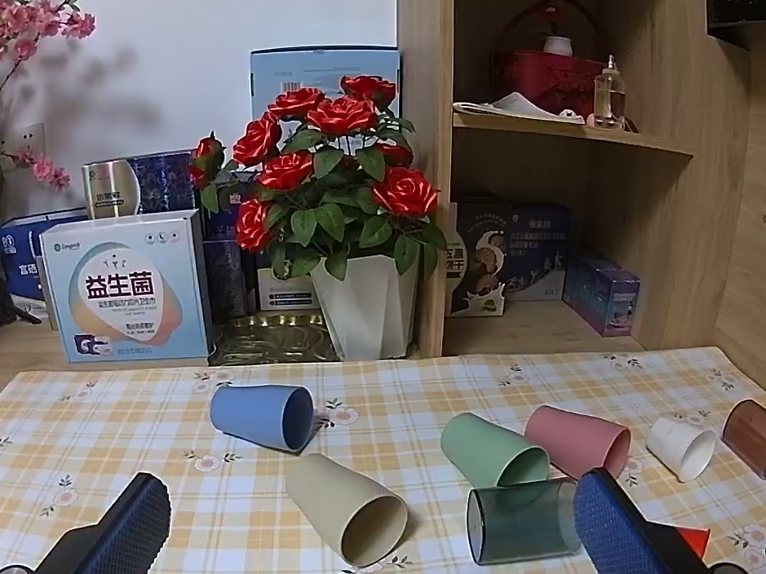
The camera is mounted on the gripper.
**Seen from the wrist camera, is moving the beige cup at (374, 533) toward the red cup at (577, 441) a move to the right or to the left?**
right

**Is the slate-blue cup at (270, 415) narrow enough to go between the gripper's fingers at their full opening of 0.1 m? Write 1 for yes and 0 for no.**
1

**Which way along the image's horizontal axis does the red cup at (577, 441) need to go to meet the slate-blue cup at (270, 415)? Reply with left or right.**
left

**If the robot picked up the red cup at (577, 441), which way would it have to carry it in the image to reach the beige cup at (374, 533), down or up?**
down

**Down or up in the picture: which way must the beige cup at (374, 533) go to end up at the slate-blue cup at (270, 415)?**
up

